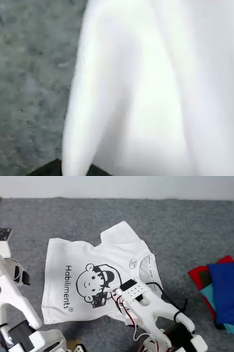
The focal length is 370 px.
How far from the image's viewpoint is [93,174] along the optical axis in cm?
11.7

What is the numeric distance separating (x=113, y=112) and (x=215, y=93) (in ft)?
0.094

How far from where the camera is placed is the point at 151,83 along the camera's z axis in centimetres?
10.4

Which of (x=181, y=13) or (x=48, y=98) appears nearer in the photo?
(x=181, y=13)

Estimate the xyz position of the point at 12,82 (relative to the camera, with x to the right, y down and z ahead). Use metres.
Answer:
(-0.033, -0.002, 0.118)

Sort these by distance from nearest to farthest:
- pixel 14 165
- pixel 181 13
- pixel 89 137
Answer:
pixel 181 13
pixel 89 137
pixel 14 165

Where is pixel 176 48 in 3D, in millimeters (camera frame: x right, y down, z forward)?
(15, -10, 95)

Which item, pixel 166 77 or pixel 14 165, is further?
pixel 14 165

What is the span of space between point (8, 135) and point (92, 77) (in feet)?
0.157

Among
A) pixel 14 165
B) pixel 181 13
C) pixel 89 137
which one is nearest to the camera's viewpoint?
pixel 181 13

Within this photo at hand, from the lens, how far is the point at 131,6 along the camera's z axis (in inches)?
3.66

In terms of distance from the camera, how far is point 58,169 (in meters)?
0.120

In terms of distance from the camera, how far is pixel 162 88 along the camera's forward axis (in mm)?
104

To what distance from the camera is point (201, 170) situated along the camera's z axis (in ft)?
0.372

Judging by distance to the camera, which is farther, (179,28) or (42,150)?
(42,150)

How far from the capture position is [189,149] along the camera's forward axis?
0.111 m

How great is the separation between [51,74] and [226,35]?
0.167ft

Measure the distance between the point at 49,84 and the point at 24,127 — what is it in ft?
0.075

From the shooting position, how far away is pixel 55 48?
107 millimetres

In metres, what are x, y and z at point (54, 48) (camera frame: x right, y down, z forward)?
(-0.018, -0.011, 0.107)

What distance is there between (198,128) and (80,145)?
1.41 inches

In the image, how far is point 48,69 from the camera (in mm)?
112
